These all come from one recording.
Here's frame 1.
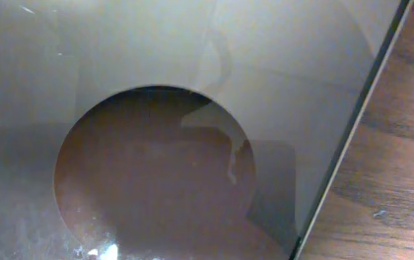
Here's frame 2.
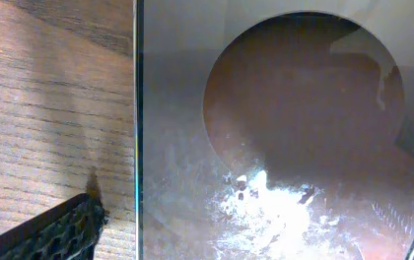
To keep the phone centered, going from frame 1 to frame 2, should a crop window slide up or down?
Up
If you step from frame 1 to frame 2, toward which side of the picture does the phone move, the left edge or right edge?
Right edge
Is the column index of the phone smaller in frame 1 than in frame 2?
Yes
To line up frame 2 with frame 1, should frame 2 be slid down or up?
Down
